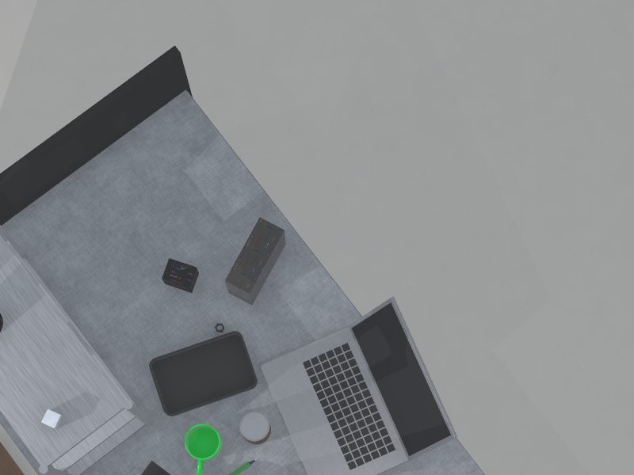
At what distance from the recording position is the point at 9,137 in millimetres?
4992

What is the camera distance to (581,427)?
4.863 metres

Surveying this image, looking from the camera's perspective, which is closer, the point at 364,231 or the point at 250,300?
the point at 250,300

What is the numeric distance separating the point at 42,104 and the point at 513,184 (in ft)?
4.130

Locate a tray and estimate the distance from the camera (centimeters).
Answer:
(203, 374), 427.3 centimeters

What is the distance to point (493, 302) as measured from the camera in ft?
16.133

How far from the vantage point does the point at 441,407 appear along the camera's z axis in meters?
4.074

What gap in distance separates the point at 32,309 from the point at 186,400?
1.876 feet

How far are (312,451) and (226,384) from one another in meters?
0.247

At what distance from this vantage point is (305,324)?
14.089ft

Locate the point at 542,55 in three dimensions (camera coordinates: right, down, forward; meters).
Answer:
(0.597, -0.482, 5.029)

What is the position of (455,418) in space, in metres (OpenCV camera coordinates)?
(0.355, 0.464, 4.867)

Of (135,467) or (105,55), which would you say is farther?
(105,55)

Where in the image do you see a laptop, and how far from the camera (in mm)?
[359,397], 4253 mm

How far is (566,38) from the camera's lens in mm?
5037

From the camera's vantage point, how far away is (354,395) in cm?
425.4

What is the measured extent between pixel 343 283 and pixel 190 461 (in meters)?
0.857

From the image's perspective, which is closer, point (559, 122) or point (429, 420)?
point (429, 420)

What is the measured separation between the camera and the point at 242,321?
4.296m
